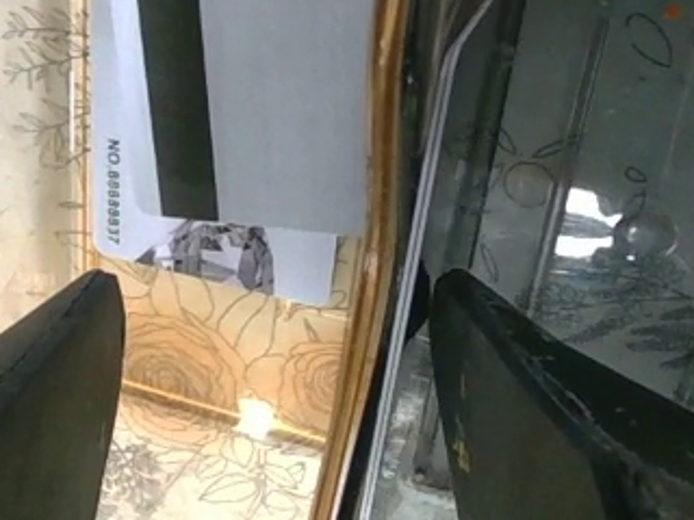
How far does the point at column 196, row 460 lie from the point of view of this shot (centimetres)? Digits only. 23.3
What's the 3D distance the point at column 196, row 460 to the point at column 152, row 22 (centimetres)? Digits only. 11.2
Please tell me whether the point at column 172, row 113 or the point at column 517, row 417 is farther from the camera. point at column 172, row 113
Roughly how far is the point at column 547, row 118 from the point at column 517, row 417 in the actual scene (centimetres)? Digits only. 8.4
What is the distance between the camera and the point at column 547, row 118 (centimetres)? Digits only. 16.9
